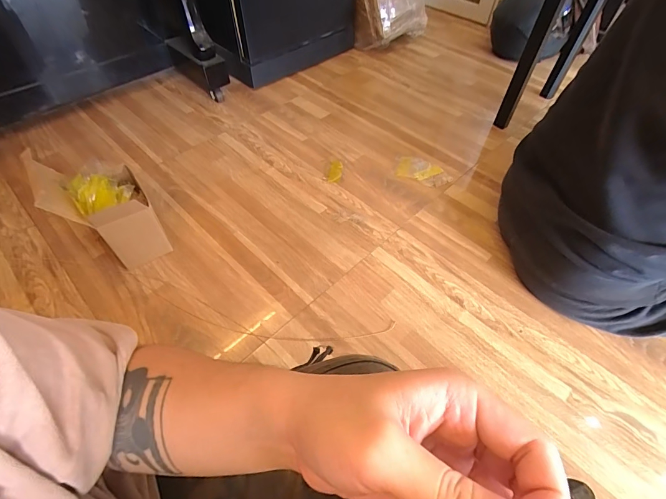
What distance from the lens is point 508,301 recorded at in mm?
701

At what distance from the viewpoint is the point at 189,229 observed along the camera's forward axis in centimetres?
81.7

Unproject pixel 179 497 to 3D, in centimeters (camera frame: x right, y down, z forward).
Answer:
(-14.8, 23.9, 33.8)

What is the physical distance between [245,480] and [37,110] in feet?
3.93

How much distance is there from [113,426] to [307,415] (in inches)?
7.34

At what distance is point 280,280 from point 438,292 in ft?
1.07

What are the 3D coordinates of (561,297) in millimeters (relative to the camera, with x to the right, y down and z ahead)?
(410, 86, 630)

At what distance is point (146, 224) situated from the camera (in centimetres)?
70.8

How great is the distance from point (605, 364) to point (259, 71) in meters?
1.23

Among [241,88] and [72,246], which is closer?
[72,246]

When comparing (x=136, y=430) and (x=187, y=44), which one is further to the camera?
(x=187, y=44)

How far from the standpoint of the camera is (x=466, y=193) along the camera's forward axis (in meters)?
0.89

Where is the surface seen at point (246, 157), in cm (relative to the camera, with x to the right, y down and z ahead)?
(-24.1, -25.6, 97.5)

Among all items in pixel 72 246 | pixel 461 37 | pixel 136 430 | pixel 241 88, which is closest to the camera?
pixel 136 430

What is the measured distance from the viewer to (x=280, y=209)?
0.85 metres

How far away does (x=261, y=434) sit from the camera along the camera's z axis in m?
0.21

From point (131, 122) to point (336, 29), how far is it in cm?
75.7

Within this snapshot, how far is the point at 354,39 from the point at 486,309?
112.7 cm

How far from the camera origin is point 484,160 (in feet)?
3.18

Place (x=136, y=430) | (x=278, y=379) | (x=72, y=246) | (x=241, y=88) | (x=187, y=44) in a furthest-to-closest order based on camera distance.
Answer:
1. (x=241, y=88)
2. (x=187, y=44)
3. (x=72, y=246)
4. (x=136, y=430)
5. (x=278, y=379)

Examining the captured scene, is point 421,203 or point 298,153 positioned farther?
point 298,153

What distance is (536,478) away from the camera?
0.15m

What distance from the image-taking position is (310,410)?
18.1cm
